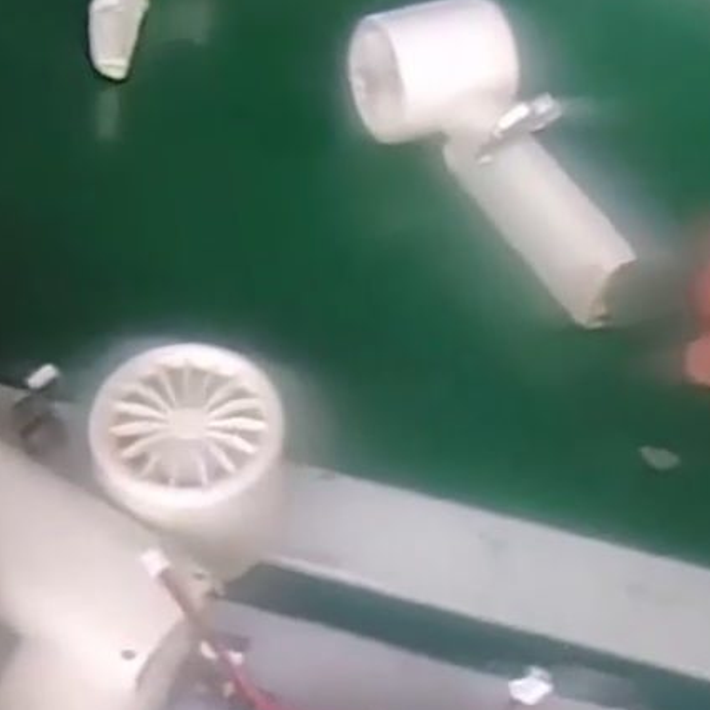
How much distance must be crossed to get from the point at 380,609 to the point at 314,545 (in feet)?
0.098

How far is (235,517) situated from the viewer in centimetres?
34.1

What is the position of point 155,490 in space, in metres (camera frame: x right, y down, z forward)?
(-0.054, 0.037, 0.331)

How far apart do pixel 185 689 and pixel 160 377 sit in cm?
8.8

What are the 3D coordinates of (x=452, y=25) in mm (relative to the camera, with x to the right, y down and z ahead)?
(40, -137, 519)

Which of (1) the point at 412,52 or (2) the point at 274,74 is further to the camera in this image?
(2) the point at 274,74

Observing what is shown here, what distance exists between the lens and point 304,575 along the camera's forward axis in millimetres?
378

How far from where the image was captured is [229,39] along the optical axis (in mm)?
918

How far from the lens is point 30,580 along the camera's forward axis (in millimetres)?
316

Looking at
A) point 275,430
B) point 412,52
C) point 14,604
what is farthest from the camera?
point 412,52

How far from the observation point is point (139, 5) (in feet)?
1.941

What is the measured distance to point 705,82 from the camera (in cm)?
85.7

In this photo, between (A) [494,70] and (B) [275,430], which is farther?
(A) [494,70]

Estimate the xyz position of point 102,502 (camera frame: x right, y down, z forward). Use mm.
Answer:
(-69, 40, 332)

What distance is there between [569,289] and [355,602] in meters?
0.165

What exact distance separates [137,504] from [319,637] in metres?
0.071

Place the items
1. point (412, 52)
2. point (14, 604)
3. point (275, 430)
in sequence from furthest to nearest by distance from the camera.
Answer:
point (412, 52) → point (275, 430) → point (14, 604)

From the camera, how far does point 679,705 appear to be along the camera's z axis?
36.5 centimetres

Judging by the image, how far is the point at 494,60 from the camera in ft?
1.720

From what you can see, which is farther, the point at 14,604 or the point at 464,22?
the point at 464,22

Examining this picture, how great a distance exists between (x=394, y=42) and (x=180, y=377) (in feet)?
0.714

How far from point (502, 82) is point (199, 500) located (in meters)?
0.268

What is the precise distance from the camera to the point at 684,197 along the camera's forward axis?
0.895 metres
